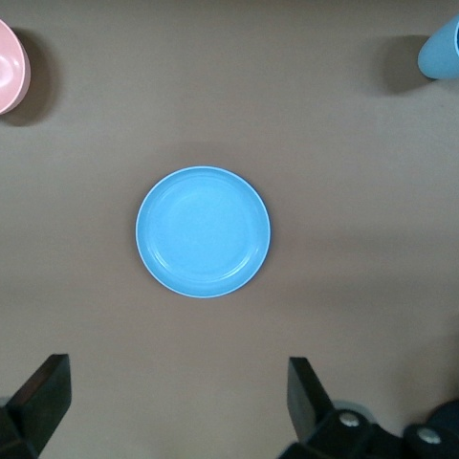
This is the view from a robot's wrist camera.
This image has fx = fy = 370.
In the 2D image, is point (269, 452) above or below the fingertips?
below
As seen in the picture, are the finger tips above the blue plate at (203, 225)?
no
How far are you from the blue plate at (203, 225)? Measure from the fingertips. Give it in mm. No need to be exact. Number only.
405
